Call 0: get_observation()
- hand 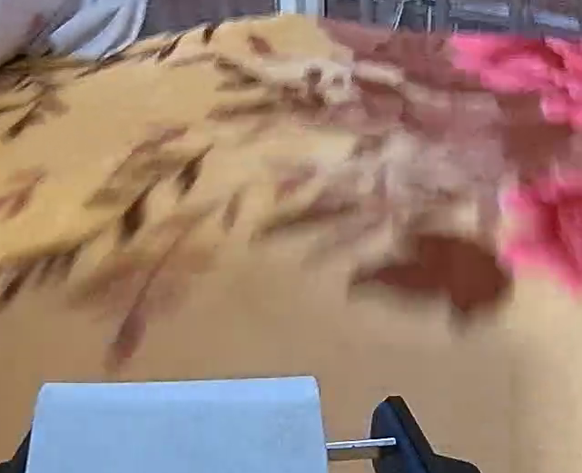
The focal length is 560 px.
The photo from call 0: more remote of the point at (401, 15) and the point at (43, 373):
The point at (401, 15)
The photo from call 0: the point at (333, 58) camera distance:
622 mm
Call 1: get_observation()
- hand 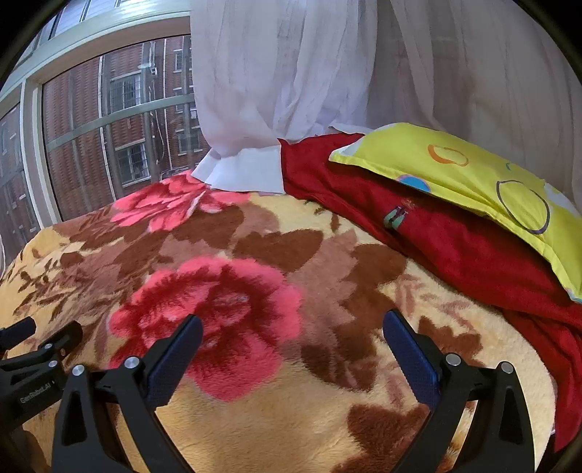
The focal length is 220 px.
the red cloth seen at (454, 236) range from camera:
206 mm
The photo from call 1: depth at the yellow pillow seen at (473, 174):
191 mm
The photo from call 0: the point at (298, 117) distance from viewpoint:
512 mm
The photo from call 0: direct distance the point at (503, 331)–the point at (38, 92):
550 mm
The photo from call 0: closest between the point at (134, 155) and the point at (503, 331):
The point at (503, 331)
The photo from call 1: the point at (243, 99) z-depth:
311 mm
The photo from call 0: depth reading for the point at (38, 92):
587 mm
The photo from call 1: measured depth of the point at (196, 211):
339 mm
